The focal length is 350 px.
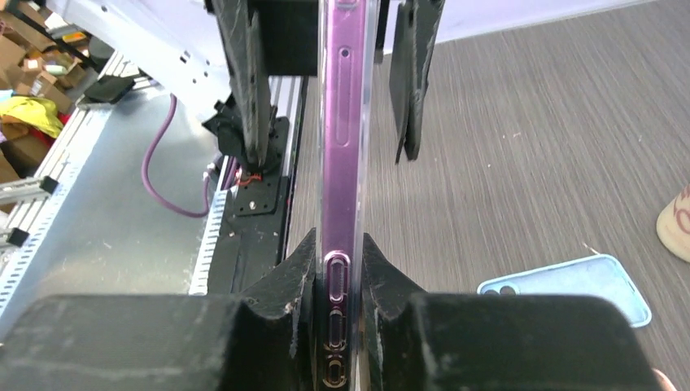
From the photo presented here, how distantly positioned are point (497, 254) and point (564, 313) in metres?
0.417

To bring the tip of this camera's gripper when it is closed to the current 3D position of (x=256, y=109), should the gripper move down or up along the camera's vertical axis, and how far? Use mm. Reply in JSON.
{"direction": "up", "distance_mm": 60}

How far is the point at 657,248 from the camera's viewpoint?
37.7 centimetres

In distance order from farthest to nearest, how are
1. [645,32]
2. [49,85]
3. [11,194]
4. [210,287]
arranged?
[49,85] → [11,194] → [645,32] → [210,287]

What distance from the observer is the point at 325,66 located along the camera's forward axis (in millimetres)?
70

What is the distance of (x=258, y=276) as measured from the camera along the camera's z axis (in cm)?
47.7

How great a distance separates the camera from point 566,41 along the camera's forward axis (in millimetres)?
572

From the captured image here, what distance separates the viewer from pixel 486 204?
45.3cm

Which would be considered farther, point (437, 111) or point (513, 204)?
point (437, 111)

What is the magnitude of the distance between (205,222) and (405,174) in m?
0.318

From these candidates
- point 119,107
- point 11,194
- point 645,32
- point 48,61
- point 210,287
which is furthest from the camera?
point 48,61

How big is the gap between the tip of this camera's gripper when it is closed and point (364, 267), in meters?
0.052

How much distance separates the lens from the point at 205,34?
46.5 cm

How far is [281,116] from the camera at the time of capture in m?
0.646

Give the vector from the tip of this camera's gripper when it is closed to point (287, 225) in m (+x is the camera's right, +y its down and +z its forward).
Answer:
(-0.084, 0.025, 0.370)

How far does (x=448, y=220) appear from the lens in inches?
17.89

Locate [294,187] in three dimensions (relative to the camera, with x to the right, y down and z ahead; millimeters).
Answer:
(-83, -14, 554)

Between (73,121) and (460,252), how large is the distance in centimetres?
91.8

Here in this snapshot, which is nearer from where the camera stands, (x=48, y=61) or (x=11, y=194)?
(x=11, y=194)

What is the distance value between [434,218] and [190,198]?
399 millimetres

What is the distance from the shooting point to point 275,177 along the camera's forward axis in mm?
559

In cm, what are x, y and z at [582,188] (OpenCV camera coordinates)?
(29.2, -1.0, 43.3)

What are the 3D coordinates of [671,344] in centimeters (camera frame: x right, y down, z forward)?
(30.7, 14.0, 33.0)

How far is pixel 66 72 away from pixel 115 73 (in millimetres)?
2396

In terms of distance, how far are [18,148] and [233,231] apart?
7.709 feet

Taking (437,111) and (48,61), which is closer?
(437,111)

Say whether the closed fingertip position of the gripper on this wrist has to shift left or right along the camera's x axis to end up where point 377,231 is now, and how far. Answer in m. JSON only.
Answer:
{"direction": "right", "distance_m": 0.043}
